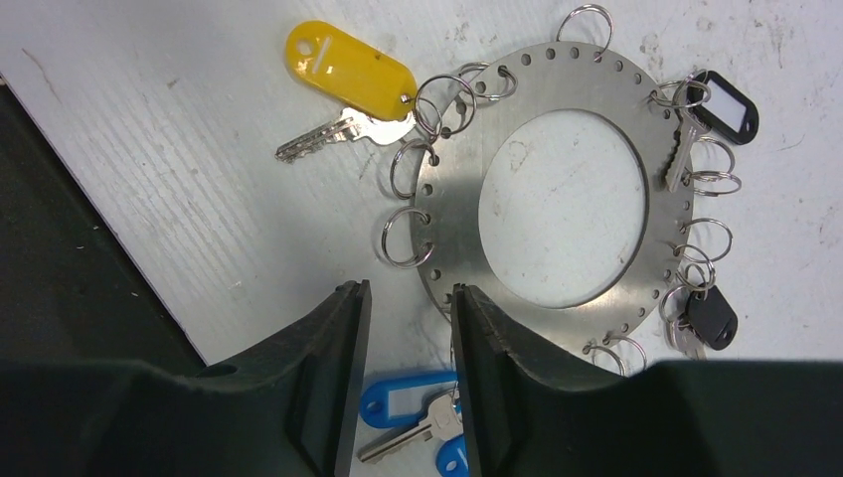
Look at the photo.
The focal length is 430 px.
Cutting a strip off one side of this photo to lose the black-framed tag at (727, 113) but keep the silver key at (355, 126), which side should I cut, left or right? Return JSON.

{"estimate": "right"}

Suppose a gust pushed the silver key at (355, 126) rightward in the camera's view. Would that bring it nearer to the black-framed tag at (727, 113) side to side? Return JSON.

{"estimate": "yes"}

